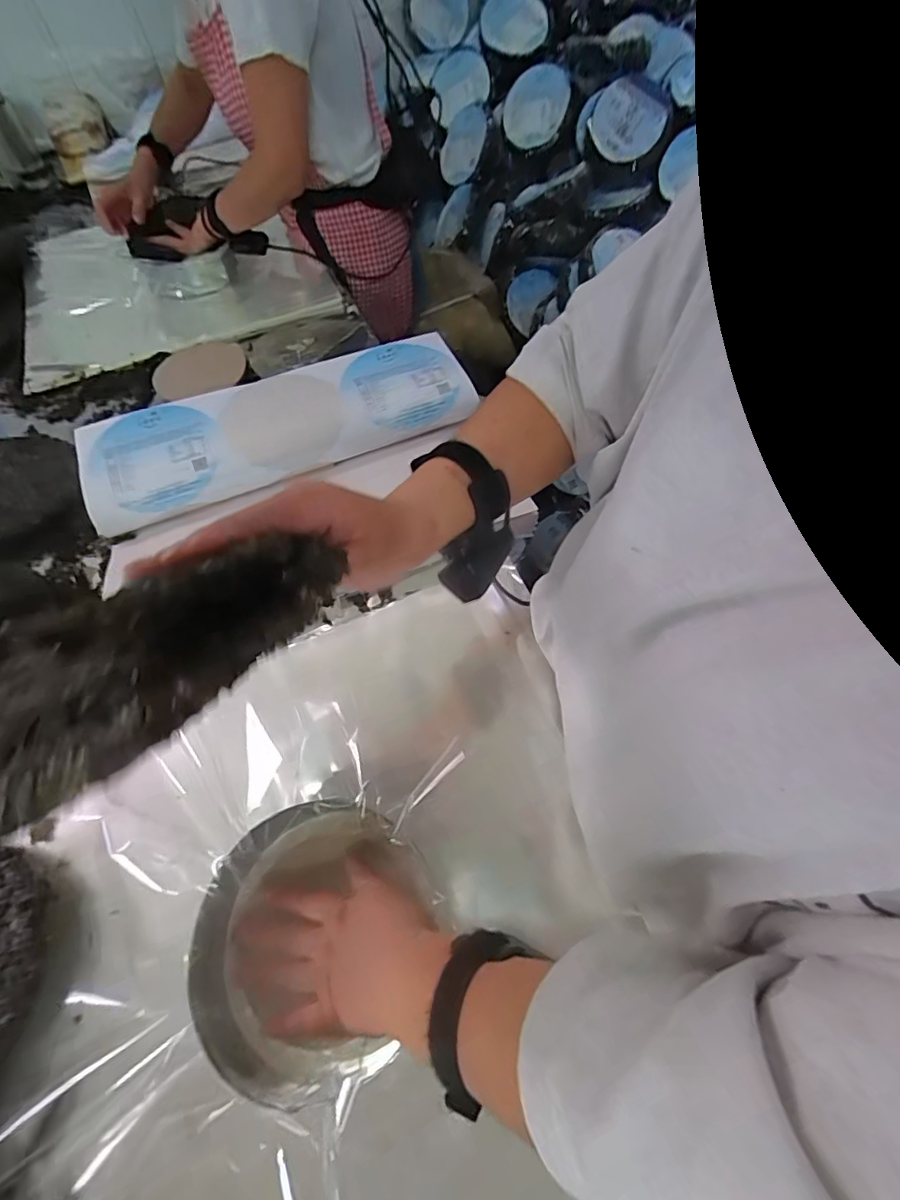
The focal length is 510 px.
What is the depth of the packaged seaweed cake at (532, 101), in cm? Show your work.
Opposite edges: (536, 64), (536, 150)
True size ≈ 18.9 cm
Apparent size = 150 - 64 = 86 px
Depth = focal length × true size / apparent size = 510 × 18.9 / 86 = 112.1 cm
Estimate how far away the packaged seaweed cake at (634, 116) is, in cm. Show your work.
Opposite edges: (628, 76), (629, 165)
True size ≈ 17.3 cm
Apparent size = √((629 - 628)² + (165 - 76)²) = 89 px
Depth = focal length × true size / apparent size = 510 × 17.3 / 89 = 99.1 cm
